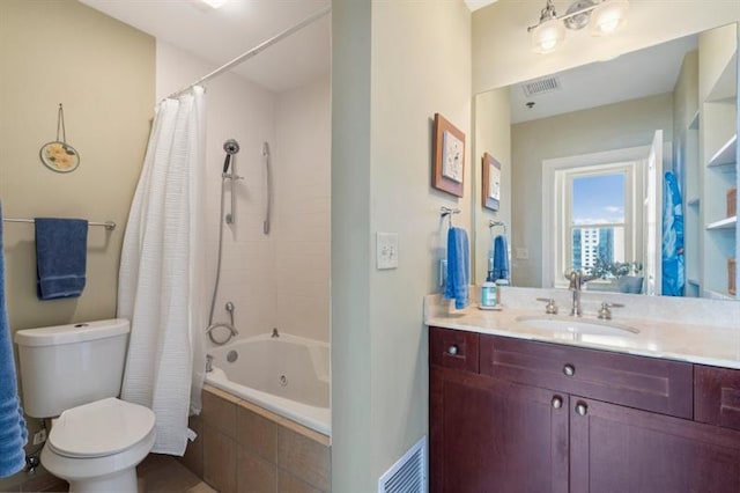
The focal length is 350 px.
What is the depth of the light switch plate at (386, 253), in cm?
124.4
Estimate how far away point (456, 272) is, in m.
1.530
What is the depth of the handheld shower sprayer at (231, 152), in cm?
243.6
